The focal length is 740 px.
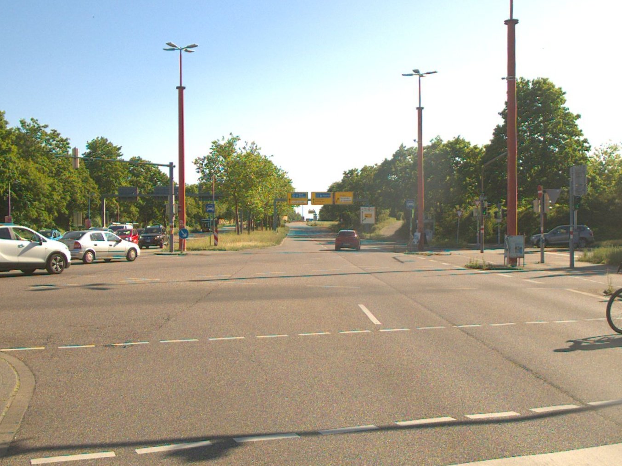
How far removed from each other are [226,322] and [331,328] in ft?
6.11

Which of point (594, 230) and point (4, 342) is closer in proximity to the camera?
point (4, 342)

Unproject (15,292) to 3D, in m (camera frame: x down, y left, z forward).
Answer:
(1.35, 7.06, 17.56)

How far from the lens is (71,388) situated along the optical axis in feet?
23.9

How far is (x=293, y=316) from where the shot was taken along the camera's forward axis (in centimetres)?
1319

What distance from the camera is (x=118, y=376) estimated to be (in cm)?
792

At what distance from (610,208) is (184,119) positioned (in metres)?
41.3

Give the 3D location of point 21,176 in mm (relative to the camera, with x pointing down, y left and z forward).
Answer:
(-5004, 26964, 68403)

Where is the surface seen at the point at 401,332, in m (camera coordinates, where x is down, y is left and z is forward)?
(1.46, -1.40, 11.47)

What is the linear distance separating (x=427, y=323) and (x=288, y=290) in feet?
21.2

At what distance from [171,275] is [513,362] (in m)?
16.7

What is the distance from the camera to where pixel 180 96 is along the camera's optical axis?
47.6m

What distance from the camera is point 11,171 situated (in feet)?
222

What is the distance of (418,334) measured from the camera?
11.3 m

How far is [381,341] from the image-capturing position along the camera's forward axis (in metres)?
10.5

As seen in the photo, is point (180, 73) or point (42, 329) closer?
point (42, 329)

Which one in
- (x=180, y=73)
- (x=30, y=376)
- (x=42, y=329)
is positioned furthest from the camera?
(x=180, y=73)

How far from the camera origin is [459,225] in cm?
7832

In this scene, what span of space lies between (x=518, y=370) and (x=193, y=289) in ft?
38.2

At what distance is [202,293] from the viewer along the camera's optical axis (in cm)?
1753

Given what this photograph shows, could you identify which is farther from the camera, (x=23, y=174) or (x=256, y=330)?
(x=23, y=174)

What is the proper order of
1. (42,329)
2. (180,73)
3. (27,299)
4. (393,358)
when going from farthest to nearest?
(180,73) > (27,299) > (42,329) > (393,358)

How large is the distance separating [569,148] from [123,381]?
2358 inches
